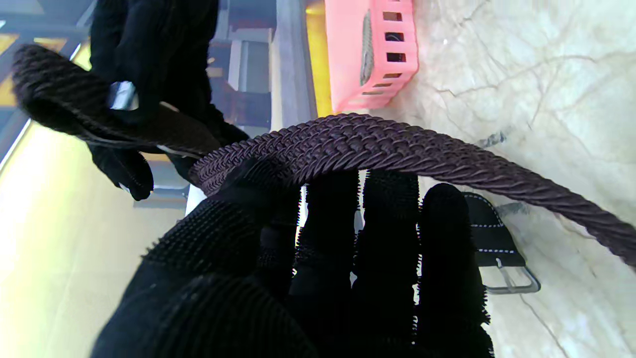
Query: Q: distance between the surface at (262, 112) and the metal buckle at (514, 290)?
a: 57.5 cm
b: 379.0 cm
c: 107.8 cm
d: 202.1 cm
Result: a
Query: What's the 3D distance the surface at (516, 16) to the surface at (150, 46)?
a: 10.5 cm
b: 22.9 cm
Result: b
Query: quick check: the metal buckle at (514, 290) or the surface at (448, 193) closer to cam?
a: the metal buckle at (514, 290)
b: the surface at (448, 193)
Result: b
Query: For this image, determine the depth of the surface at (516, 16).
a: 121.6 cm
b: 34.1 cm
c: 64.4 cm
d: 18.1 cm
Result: d
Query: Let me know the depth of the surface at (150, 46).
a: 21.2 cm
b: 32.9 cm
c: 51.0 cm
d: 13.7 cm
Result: d
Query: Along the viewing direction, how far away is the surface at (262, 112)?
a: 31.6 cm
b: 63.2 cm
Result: b
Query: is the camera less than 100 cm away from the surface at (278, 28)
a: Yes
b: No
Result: a
